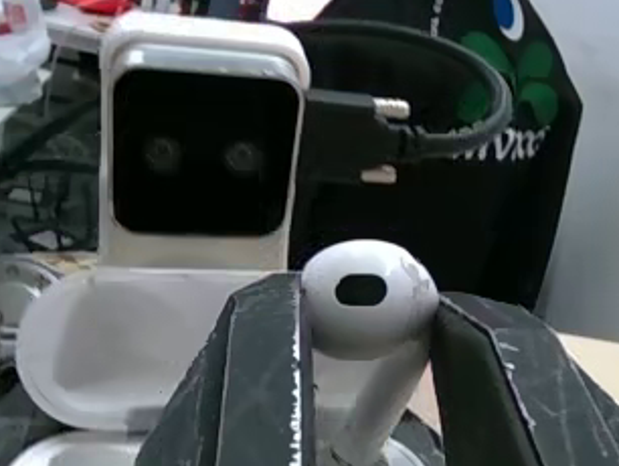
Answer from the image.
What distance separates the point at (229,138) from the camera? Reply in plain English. The camera is 16.9 centimetres from the point at (229,138).
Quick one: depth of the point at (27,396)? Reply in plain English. Its depth is about 13.8 centimetres.
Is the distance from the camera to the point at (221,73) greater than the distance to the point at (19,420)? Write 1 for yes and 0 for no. 1
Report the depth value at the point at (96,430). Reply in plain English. The camera is 13.6 centimetres from the point at (96,430).
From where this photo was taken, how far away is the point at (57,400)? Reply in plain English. Roughly 13.8 centimetres.
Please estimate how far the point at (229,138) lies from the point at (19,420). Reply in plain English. Estimated: 7.0 centimetres.
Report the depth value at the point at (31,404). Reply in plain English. The point at (31,404) sits about 13.6 centimetres away.
